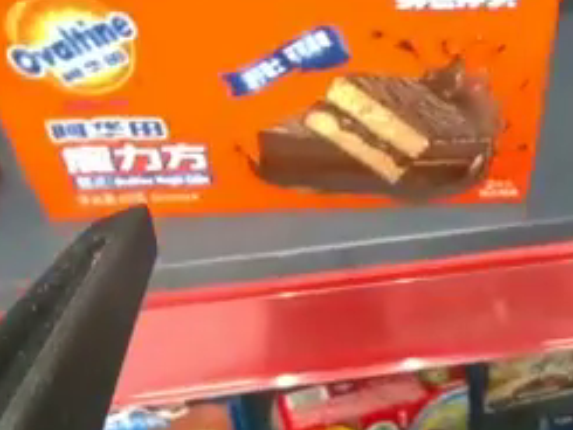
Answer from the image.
the spot at pixel (475, 248) camera depth (millimeters): 264
sensor-to-spot at pixel (183, 326) distance (millimeters): 263
depth at the spot at pixel (24, 197) (millimeters): 297
viewer distance to the spot at pixel (319, 347) (millimeters): 267
the spot at pixel (239, 358) distance to camera (millimeters): 268
camera-to-spot at pixel (375, 251) distance (millimeters): 264
distance camera to the spot at pixel (522, 120) (millimeters): 243
